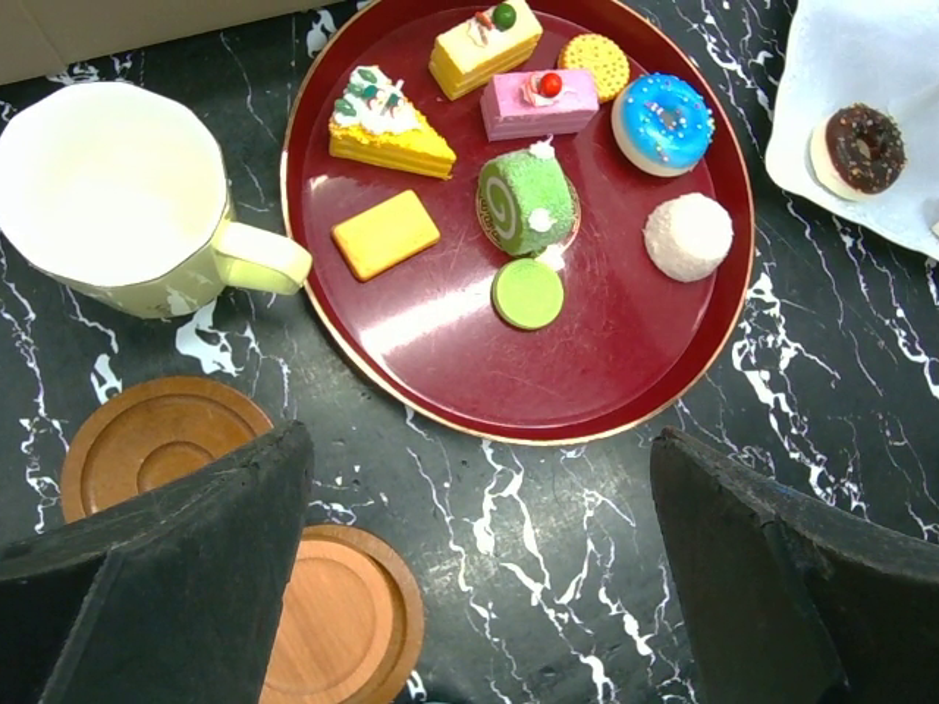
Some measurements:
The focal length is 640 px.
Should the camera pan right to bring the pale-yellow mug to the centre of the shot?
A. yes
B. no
B.
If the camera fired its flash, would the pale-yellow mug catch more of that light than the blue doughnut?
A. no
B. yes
B.
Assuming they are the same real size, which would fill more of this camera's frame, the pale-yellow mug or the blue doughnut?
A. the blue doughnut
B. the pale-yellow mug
B.
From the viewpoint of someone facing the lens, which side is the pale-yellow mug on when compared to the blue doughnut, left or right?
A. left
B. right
B.
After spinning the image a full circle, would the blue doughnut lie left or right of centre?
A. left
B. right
B.
